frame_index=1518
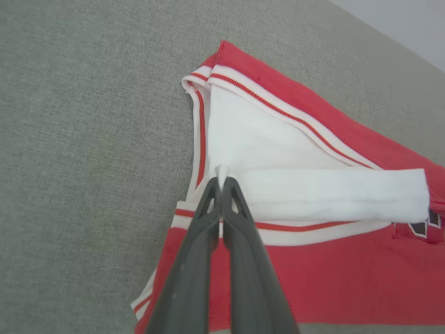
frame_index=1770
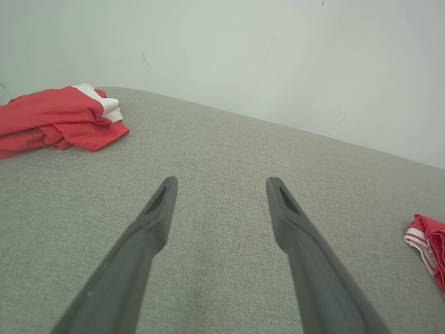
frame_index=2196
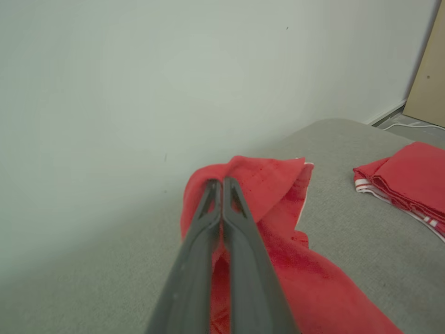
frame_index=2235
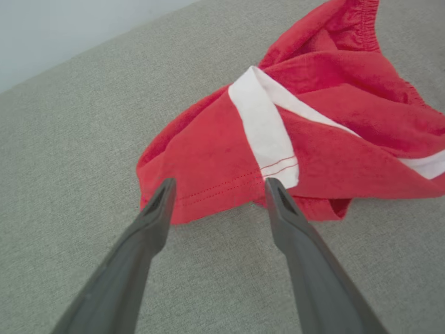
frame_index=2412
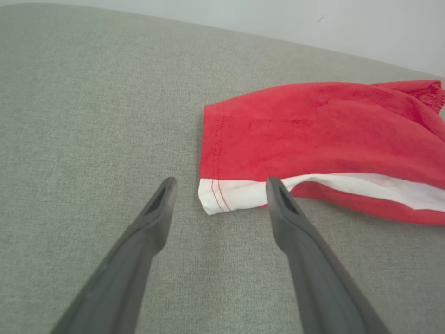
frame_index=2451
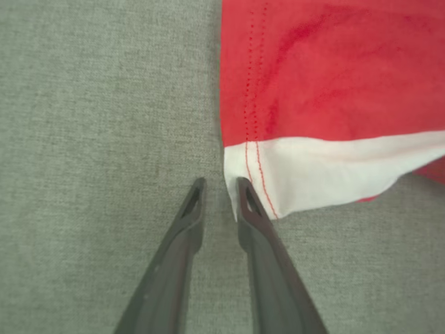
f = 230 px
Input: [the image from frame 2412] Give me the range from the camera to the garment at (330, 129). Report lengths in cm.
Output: About 20.5 centimetres.
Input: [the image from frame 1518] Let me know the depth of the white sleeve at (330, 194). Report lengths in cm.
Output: About 13.4 centimetres.
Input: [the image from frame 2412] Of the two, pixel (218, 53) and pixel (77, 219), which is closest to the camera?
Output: Pixel (77, 219).
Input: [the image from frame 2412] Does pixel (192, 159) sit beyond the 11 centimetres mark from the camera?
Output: Yes.
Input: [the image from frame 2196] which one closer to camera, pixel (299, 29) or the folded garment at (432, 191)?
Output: The folded garment at (432, 191).
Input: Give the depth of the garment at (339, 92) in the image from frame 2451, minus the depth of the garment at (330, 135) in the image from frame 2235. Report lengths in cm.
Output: -3.9 centimetres.
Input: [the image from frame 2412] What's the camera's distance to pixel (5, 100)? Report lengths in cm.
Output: About 20.0 centimetres.
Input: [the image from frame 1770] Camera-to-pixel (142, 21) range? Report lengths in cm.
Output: About 52.8 centimetres.
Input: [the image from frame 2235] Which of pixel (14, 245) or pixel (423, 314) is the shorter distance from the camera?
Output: Pixel (423, 314).
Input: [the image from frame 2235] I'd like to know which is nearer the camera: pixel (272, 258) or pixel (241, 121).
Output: Pixel (241, 121).
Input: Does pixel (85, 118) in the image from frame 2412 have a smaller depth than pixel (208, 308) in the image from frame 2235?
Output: No.
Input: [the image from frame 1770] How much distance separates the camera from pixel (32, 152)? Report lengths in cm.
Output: About 25.4 centimetres.
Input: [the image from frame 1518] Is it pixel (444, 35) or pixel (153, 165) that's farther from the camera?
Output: Pixel (444, 35).
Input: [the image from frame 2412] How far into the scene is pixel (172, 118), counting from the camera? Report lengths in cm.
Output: About 21.7 centimetres.
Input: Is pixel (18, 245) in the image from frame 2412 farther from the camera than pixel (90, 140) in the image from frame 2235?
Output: No.
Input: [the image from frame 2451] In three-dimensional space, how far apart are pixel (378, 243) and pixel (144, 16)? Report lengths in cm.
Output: About 15.4 centimetres.
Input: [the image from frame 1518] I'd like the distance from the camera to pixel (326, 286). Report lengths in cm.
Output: About 14.7 centimetres.
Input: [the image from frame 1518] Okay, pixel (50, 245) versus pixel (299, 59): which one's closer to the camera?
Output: Pixel (50, 245).
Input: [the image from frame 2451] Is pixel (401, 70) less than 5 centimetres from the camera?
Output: No.
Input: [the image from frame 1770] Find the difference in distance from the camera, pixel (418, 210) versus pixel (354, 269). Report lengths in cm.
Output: About 9.4 centimetres.
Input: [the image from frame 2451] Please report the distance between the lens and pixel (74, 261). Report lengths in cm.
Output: About 8.7 centimetres.
